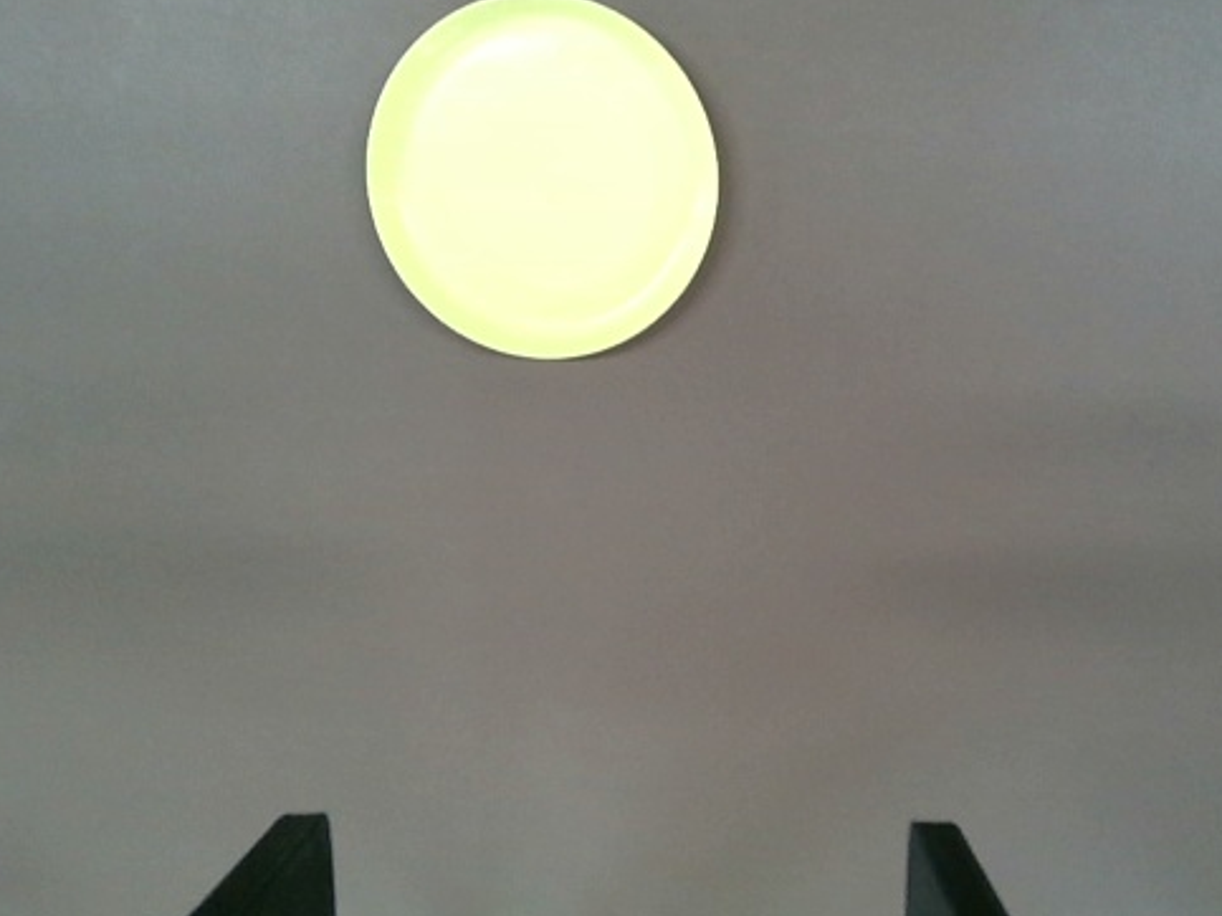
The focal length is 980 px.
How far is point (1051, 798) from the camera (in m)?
0.643
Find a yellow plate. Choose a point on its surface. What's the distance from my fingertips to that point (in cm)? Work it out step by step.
Where the fingertips would meet: at (630, 846), depth ≈ 16.4 cm
Yellow plate: at (540, 137), depth ≈ 52.1 cm
Ahead = object depth - fingertip depth = 52.1 - 16.4 = 35.7 cm
Right of the fingertips ≈ -7.2 cm
Down from the fingertips ≈ -24.7 cm
Total distance = sqrt(ahead^2 + right^2 + down^2) = sqrt(35.7^2 + (-7.2)^2 + (-24.7)^2) = 44.0 cm
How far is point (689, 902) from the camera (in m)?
0.674
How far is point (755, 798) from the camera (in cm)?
64.7
